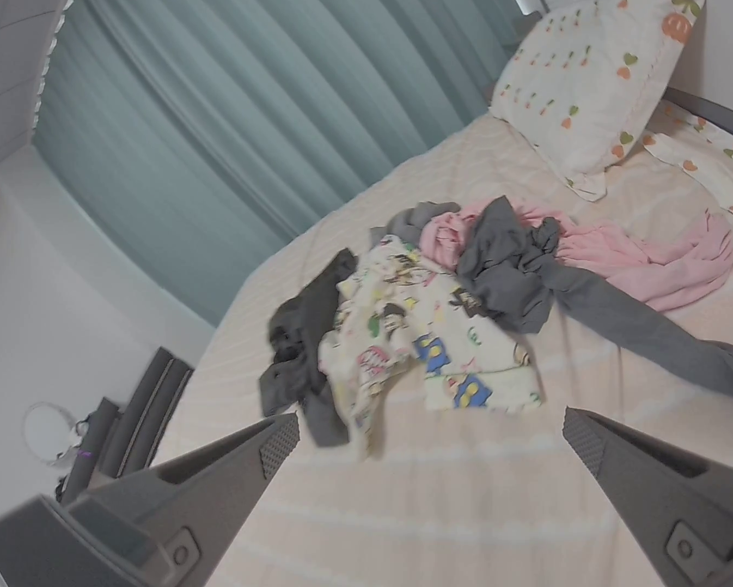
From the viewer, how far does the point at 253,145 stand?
1.429 metres

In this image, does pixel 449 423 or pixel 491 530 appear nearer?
pixel 491 530

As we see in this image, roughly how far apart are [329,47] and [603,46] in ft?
3.957

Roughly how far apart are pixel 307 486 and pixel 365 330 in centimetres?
25.0

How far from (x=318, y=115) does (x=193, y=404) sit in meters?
1.394

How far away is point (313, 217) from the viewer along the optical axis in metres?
1.698

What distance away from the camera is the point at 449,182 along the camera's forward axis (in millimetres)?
662

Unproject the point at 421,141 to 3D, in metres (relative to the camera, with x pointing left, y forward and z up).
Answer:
(-0.253, 1.260, 0.748)

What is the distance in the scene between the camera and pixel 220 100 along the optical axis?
126.6 centimetres

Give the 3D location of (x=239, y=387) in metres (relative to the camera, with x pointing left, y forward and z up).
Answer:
(0.367, 0.777, -0.266)

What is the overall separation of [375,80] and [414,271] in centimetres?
117.9

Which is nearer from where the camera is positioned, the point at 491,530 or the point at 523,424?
the point at 491,530

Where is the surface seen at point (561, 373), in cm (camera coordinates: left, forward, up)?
(-19.0, 23.3, -8.4)

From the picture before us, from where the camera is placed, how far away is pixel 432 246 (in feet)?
1.261

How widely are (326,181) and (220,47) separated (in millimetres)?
924

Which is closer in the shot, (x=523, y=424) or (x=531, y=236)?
(x=523, y=424)

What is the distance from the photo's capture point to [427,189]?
28.92 inches

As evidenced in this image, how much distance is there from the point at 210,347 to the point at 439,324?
1377mm

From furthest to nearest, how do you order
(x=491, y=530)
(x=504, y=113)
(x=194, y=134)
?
(x=194, y=134), (x=504, y=113), (x=491, y=530)

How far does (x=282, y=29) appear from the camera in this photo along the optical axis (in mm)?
985

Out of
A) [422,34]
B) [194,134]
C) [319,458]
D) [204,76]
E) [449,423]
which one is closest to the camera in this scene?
[449,423]

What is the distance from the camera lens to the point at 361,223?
0.939 metres

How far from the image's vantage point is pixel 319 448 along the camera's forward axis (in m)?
0.408
